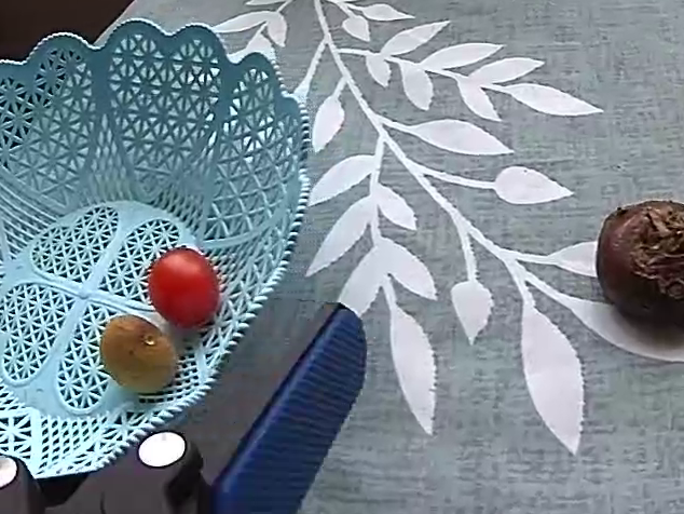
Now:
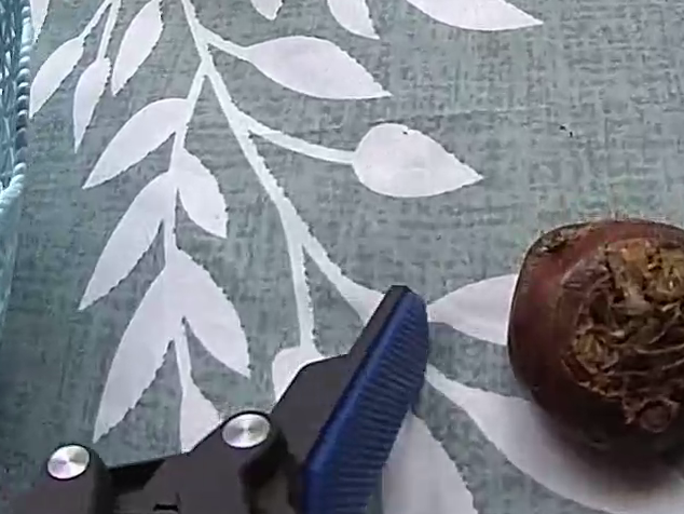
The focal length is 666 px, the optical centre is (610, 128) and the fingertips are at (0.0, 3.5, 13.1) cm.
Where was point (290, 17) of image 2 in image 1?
[439, 108]
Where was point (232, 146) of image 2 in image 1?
[412, 181]
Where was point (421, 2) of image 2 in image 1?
[526, 100]
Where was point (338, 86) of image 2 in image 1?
[479, 148]
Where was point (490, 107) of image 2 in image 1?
[575, 157]
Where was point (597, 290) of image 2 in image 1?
[643, 227]
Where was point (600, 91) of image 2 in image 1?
[639, 147]
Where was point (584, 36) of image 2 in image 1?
[628, 117]
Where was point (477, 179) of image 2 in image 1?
[571, 194]
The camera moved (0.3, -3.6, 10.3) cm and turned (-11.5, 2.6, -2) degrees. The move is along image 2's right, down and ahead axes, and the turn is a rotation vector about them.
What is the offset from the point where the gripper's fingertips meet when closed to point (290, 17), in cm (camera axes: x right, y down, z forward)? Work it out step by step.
Same point in image 1: (439, 108)
Lens distortion: too large to triangulate
Estimated depth ≈ 16.4 cm
Right of the camera ≈ -8.7 cm
Down from the camera ≈ -3.0 cm
From the fingertips = (right, down, depth) − fingertips = (-8.7, -3.0, 16.4) − (0.0, 3.5, 13.1) = (-8.7, -6.5, 3.3) cm
Between the fingers? no
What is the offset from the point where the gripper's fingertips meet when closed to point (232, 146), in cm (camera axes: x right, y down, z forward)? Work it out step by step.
Same point in image 1: (412, 181)
Lens distortion: too large to triangulate
Estimated depth ≈ 13.9 cm
Right of the camera ≈ -8.9 cm
Down from the camera ≈ 0.4 cm
From the fingertips = (right, down, depth) − fingertips = (-8.9, 0.4, 13.9) − (0.0, 3.5, 13.1) = (-8.9, -3.1, 0.8) cm
Between the fingers? no
